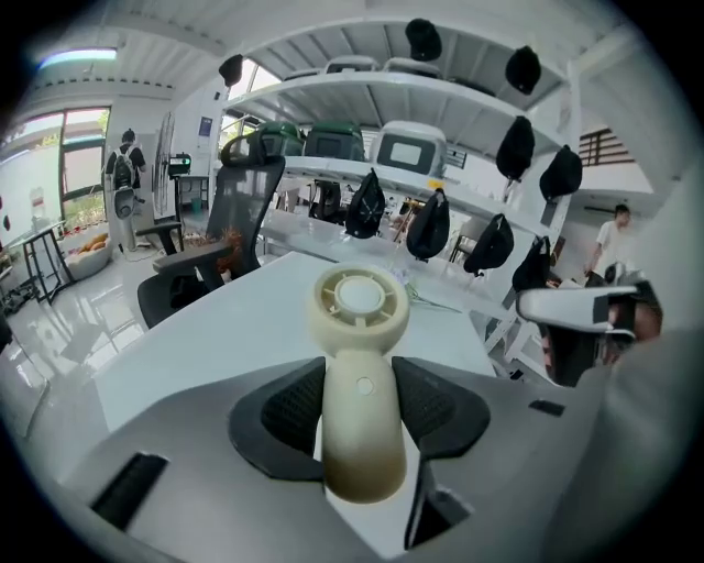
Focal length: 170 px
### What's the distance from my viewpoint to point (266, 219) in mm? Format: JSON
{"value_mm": 1021}

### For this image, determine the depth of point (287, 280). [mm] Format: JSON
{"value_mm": 425}

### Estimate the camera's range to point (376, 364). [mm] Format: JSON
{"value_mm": 83}

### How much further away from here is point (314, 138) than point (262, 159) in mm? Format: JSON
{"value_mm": 108}

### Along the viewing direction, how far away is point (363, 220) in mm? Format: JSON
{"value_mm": 626}

